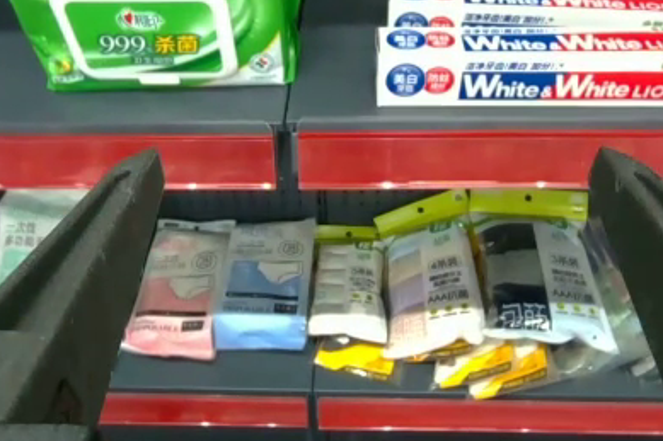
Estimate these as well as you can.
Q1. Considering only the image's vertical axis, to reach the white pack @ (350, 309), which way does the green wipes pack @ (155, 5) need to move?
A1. down

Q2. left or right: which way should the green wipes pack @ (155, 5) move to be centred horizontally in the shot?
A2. right

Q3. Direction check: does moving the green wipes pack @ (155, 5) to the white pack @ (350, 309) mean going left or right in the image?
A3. right

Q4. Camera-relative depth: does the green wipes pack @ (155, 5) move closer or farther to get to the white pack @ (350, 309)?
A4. farther

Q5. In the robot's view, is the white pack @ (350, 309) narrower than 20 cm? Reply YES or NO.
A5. YES

